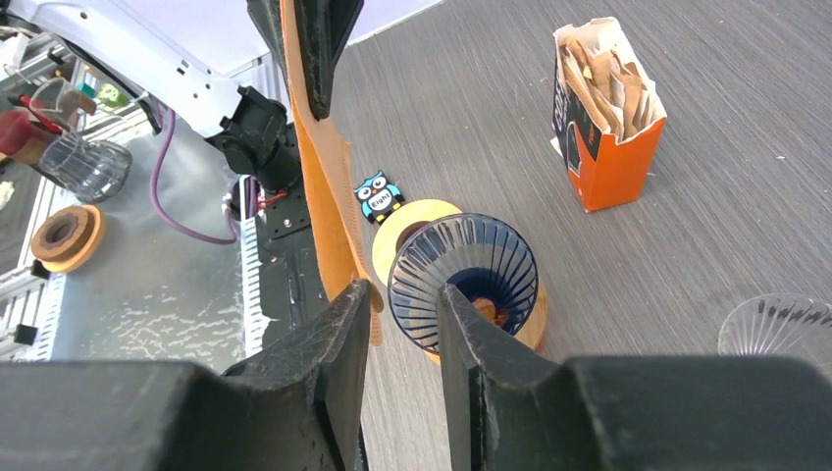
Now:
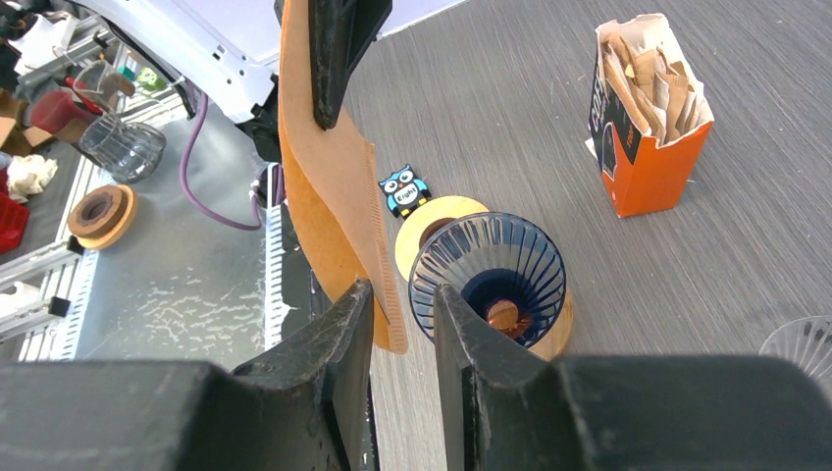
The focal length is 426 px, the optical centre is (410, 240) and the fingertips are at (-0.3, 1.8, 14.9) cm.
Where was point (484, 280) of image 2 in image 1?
[460, 279]
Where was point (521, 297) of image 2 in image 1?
[497, 294]
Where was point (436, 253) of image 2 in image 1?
[412, 256]
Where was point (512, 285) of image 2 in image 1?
[488, 282]
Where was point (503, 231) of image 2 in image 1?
[476, 231]
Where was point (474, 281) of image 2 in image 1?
[451, 281]
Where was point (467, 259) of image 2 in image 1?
[443, 260]
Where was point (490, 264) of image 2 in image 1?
[465, 264]
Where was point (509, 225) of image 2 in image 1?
[481, 225]
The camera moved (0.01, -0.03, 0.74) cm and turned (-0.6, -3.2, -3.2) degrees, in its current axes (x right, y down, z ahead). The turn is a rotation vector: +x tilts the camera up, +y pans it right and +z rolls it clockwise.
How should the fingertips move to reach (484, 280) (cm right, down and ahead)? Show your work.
Match in image 1: (460, 279)
Lens distortion: small
Corrected for the turn = (460, 279) rotated by (0.6, 3.2, 3.2) degrees = (482, 278)
Disparity in x = 482 - 484 = -2 px, too small to triangulate
Depth by eye ≈ 31.3 cm
Right of the camera = (x - centre x) × depth / focal length = (484 - 410) × 31.3 / 426 = 5.4 cm
Down from the camera = (y - centre y) × depth / focal length = (280 - 240) × 31.3 / 426 = 2.9 cm
Offset = (right, down, depth) - fingertips = (5.4, 2.9, 31.3) - (-0.3, 1.8, 14.9) = (5.7, 1.1, 16.4) cm
Between the fingers? no
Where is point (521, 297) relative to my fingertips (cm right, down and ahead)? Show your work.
Match in image 1: (497, 294)
Lens distortion: small
Corrected for the turn = (497, 294) rotated by (0.6, 3.2, 3.2) degrees = (519, 296)
Disparity in x = 519 - 521 = -2 px, too small to triangulate
Depth by eye ≈ 30.6 cm
Right of the camera = (x - centre x) × depth / focal length = (521 - 410) × 30.6 / 426 = 8.0 cm
Down from the camera = (y - centre y) × depth / focal length = (297 - 240) × 30.6 / 426 = 4.1 cm
Offset = (right, down, depth) - fingertips = (8.0, 4.1, 30.6) - (-0.3, 1.8, 14.9) = (8.3, 2.3, 15.7) cm
Between the fingers? no
